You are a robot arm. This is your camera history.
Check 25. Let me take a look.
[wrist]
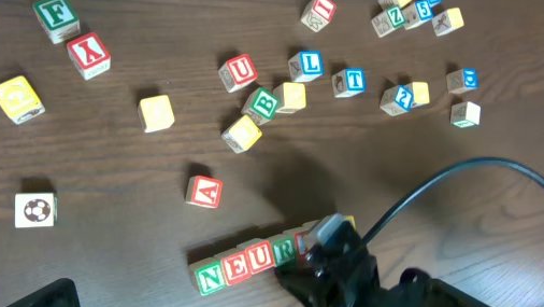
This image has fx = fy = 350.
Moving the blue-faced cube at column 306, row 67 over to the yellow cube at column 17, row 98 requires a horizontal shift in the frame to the left.
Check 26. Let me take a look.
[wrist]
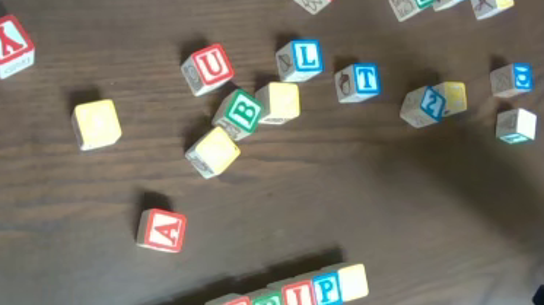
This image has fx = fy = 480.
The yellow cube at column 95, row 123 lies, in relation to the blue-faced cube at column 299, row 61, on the left side of it in the image.
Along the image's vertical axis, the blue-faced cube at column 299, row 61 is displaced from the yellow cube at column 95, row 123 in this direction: up.
